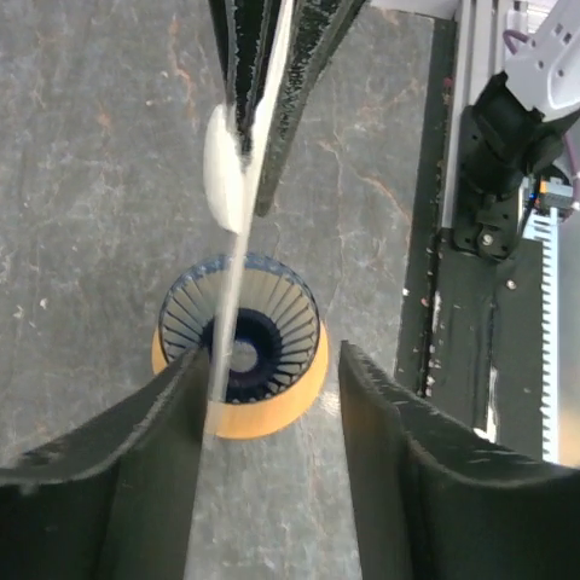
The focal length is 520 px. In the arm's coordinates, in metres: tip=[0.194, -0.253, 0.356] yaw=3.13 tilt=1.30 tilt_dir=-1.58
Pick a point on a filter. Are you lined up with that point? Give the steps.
Filter: pixel (279, 351)
Spot straight below the gripper: (270, 470)
Offset right in the image: about 0.005 m
Offset up in the image: about 0.065 m
Image right, in the arm's axes = (cos(yaw), sin(yaw)) = (cos(3.13), sin(3.13)) = (-1.000, 0.012)
Image up, in the arm's axes = (-sin(yaw), cos(yaw)) = (-0.012, -1.000)
Move = offset right * image right + offset up * image up = 0.005 * (-1.000, 0.012) + 0.065 * (-0.012, -1.000) = (-0.006, -0.065) m
New position = tip + move = (0.194, -0.253) + (-0.006, -0.065) = (0.188, -0.318) m
Length of the move = sqrt((-0.006)^2 + (-0.065)^2) = 0.065 m
Lined up (within 0.02 m)? 0.065 >= 0.02, so no
